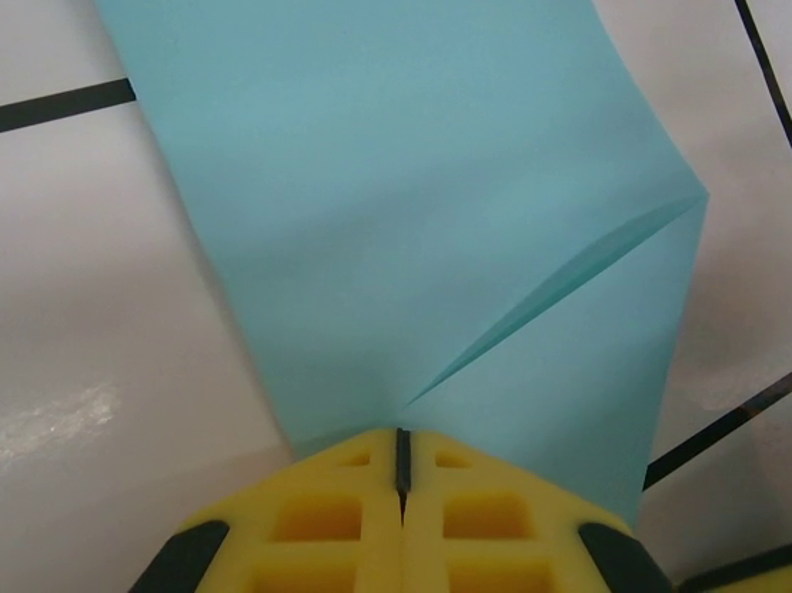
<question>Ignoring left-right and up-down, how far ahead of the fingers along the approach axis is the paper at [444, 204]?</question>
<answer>3.0 centimetres forward.</answer>
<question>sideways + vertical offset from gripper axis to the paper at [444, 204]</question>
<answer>0.8 centimetres right and 3.4 centimetres up.</answer>
